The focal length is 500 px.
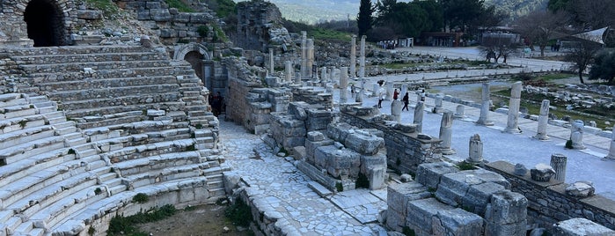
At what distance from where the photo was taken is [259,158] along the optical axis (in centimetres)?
1397

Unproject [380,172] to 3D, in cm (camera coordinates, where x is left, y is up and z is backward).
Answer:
(-166, -123, -1125)

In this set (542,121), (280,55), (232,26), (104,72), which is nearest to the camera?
(104,72)

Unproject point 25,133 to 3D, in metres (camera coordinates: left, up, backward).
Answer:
(6.21, -0.34, -10.90)

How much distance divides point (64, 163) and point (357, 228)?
6.45 metres

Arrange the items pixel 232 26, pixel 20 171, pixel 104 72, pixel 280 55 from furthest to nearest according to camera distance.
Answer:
pixel 232 26
pixel 280 55
pixel 104 72
pixel 20 171

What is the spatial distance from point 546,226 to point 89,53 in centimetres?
1309

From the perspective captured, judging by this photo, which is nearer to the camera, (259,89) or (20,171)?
(20,171)

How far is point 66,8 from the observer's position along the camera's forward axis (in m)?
17.7

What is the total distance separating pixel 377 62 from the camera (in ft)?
156

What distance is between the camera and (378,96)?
2662cm

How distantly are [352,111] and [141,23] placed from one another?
9803 mm

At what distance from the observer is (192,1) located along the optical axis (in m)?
24.1

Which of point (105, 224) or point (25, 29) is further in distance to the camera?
point (25, 29)

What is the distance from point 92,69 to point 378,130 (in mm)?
8328

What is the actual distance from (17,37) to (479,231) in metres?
15.6

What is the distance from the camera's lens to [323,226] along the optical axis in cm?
946

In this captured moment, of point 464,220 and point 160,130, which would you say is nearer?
point 464,220

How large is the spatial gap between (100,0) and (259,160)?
10541 millimetres

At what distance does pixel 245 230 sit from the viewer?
405 inches

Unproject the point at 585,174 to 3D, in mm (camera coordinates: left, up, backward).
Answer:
(-7312, -1493, -13039)

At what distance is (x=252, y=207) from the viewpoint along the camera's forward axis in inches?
418

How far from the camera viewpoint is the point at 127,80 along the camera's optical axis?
46.5ft
